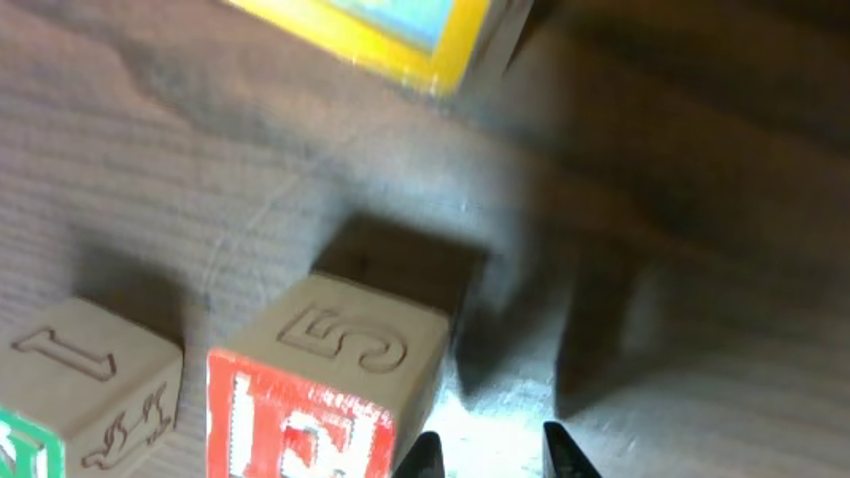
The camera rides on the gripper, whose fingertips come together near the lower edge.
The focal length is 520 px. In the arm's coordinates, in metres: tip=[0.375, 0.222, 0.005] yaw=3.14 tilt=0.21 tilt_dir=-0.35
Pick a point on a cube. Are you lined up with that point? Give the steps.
Cube: at (78, 373)
Where the gripper would land: (490, 427)
Error right in the picture ≈ -0.078 m
Error up in the picture ≈ 0.014 m
Picture right, in the arm's axes = (cos(yaw), sin(yaw)) = (cos(3.14), sin(3.14)) = (-1.000, 0.002)
Picture up, in the arm's axes = (-sin(yaw), cos(yaw)) = (-0.002, -1.000)
Move = error right × picture right + error up × picture up = -0.078 × (-1.000, 0.002) + 0.014 × (-0.002, -1.000) = (0.078, -0.014) m
Target = tip + move = (0.375, 0.222) + (0.078, -0.014) = (0.453, 0.208) m
Distance to move = √(0.078² + (-0.014)²) = 0.079 m
Lined up (within 0.02 m)? 0.079 ≥ 0.02, so no
